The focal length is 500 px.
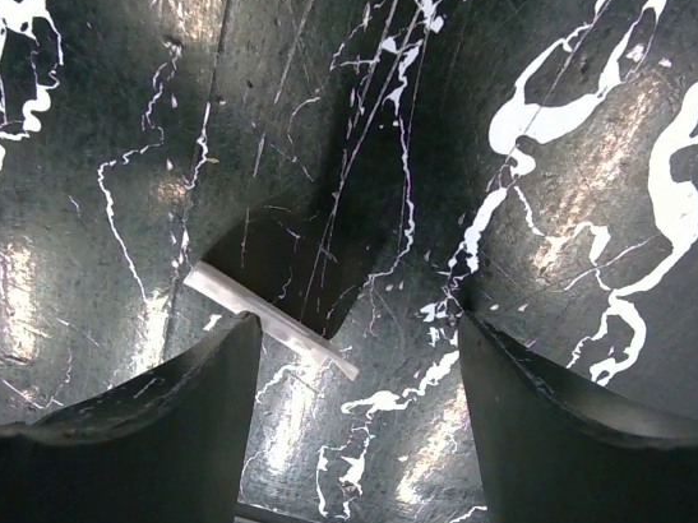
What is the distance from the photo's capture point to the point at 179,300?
6.18 inches

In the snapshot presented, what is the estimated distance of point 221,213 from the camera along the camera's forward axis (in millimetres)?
140

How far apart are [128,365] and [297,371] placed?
0.194 feet

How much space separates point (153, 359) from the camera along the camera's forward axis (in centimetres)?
17.1

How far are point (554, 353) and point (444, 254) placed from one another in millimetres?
50

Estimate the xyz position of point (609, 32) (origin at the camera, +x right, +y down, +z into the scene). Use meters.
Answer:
(0.057, -0.051, 0.107)

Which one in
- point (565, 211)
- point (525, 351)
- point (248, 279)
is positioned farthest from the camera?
point (248, 279)

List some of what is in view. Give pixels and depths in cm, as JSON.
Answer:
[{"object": "back cover", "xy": [271, 323], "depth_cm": 15.4}, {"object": "desk", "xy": [592, 103], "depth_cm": 11.5}]

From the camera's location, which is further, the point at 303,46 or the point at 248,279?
the point at 248,279

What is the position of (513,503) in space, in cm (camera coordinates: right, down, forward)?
(3.2, 4.7, 9.5)

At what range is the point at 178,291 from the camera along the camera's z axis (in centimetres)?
15.5

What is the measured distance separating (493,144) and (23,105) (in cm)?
12.0

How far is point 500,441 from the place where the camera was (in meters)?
0.104

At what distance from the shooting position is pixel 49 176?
14.0 cm

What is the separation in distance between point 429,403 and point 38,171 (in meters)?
0.138

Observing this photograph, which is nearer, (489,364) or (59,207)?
(489,364)

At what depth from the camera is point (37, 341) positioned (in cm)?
17.2

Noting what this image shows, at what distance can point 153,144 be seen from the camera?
0.432 ft
